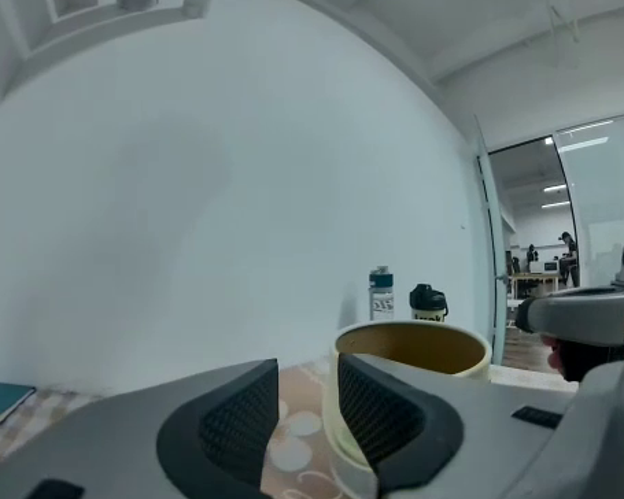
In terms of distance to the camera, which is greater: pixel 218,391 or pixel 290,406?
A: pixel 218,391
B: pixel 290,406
B: pixel 290,406

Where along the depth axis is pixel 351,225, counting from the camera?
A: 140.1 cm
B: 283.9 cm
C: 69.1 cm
C: 69.1 cm

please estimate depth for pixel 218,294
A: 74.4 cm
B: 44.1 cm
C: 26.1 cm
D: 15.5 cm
B: 44.1 cm

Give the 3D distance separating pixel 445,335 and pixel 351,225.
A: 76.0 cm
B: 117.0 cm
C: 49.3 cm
C: 49.3 cm

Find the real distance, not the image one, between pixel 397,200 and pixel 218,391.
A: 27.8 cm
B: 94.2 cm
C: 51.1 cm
B: 94.2 cm

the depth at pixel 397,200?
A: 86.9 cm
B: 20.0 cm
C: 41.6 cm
A: 86.9 cm

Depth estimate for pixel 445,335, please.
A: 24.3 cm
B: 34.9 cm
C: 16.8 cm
A: 24.3 cm

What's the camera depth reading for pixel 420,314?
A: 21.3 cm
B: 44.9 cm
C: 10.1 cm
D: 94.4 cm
B: 44.9 cm

